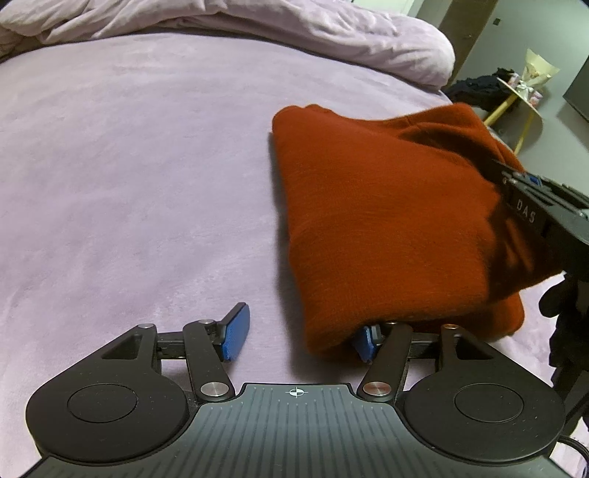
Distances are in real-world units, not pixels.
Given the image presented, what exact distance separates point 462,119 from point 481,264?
13.7 cm

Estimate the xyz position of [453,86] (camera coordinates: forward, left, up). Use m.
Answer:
(1.762, -1.337, 1.329)

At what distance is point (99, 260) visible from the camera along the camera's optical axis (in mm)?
159

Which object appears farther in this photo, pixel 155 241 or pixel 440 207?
pixel 155 241

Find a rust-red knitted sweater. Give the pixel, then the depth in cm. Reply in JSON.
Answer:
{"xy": [387, 206], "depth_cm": 14.5}

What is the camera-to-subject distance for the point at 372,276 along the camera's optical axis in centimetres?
12.4

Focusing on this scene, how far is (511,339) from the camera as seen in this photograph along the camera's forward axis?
21.1 centimetres

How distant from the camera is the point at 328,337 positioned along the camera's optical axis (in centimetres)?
12.0

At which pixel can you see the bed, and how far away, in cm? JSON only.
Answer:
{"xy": [110, 166], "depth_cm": 21.1}

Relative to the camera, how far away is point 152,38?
0.455 metres

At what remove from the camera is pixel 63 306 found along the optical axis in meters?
0.132

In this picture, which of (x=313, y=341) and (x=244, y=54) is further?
(x=244, y=54)

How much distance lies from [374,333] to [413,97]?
25.83 inches

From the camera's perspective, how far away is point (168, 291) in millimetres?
160

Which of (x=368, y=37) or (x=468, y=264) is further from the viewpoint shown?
(x=368, y=37)

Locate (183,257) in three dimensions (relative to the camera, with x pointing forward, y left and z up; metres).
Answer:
(0.178, 0.076, -0.009)

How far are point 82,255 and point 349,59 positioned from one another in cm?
73.5

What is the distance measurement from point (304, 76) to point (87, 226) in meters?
0.441

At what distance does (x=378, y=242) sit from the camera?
0.440 ft
